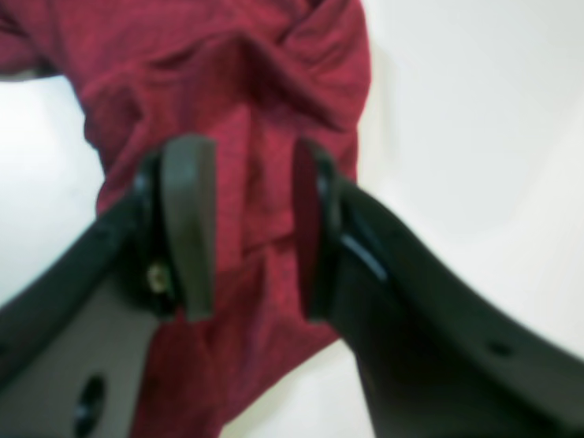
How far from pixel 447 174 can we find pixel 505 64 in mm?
81

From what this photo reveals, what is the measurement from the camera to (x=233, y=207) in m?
0.159

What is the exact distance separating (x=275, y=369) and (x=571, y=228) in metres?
0.166

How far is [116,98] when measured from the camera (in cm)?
16.1

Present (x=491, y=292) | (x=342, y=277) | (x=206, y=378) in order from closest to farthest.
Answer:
(x=342, y=277) < (x=206, y=378) < (x=491, y=292)

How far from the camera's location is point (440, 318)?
2.50 inches

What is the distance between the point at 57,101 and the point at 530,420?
0.218 metres

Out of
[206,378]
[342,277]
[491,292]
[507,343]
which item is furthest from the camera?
[491,292]

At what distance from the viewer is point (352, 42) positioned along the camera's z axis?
20.3cm

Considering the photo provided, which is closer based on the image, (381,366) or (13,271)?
(381,366)

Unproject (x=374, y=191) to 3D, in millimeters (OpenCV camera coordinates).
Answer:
(39, -13, 214)

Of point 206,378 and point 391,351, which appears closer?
point 391,351

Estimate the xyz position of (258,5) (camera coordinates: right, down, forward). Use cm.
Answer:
(-1.6, -10.1, 20.0)

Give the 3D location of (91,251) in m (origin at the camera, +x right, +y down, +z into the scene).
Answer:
(-0.036, 0.006, 0.076)

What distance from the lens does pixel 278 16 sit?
0.199 metres

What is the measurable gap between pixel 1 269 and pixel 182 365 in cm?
9.3

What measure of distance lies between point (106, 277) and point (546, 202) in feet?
0.737

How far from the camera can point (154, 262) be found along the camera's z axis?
89 millimetres

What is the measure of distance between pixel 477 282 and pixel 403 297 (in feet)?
0.516

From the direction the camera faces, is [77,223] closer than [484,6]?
Yes

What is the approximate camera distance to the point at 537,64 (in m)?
0.254

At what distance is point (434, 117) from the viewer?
0.233 m

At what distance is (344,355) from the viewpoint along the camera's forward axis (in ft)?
0.620
